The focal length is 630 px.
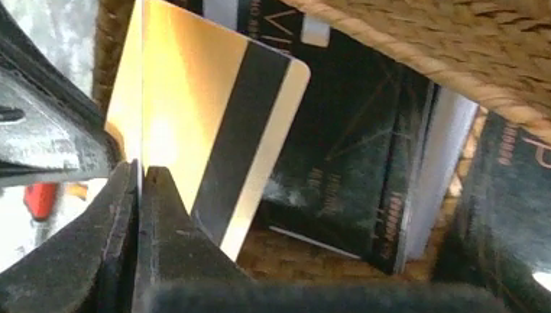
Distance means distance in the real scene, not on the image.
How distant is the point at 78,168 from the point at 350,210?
0.298ft

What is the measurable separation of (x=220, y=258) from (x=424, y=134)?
12.3cm

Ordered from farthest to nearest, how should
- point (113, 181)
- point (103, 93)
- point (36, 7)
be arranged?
point (36, 7) → point (103, 93) → point (113, 181)

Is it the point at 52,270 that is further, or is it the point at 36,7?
the point at 36,7

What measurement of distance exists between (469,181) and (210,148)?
0.08m

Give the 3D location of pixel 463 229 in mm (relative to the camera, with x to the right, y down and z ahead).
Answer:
(56, 22, 208)

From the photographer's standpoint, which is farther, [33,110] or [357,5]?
[33,110]

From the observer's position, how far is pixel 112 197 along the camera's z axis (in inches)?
4.52

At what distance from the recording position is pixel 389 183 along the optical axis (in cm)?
20.9

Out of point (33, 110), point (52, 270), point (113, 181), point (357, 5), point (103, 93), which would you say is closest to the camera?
point (52, 270)

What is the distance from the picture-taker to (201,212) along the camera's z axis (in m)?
0.20

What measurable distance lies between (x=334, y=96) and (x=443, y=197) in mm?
46

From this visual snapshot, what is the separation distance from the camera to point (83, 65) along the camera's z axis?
0.38 meters

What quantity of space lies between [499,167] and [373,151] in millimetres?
36

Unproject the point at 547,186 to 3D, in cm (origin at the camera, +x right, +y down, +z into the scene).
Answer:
(7.2, 0.7, 18.6)

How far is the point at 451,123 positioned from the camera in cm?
19.8

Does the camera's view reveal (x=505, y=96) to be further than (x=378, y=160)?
No

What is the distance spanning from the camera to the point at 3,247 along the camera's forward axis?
601 millimetres

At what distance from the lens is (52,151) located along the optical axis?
196 millimetres

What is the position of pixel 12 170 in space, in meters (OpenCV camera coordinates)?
(-0.090, 0.005, 0.205)

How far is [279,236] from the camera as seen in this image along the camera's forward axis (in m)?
0.24

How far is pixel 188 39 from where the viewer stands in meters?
0.17

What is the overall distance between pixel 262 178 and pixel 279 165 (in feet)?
0.13
